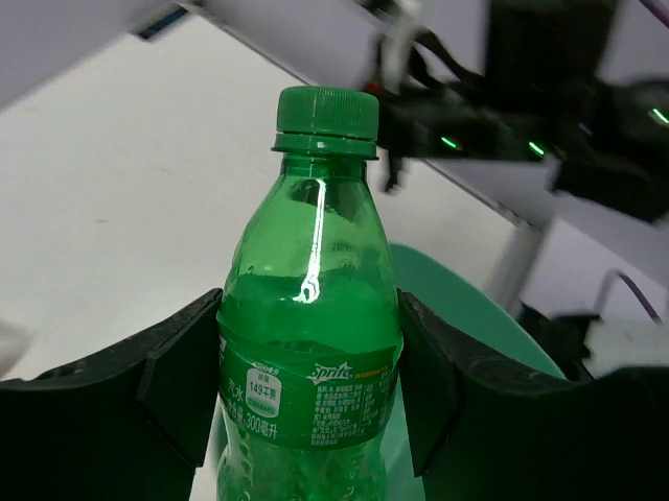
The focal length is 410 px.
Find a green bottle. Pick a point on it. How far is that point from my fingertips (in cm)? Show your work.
Where the fingertips would meet: at (311, 300), depth ≈ 14.9 cm
Green bottle: at (309, 323), depth ≈ 10.2 cm
Ahead = object depth - fingertip depth = 10.2 - 14.9 = -4.7 cm
Right of the fingertips ≈ 0.1 cm
Down from the fingertips ≈ 0.0 cm
Total distance = √(ahead² + right² + down²) = √((-4.7)² + 0.1² + 0.0²) = 4.7 cm
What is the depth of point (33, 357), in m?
0.445
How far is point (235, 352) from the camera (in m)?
0.109
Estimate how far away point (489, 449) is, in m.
0.063
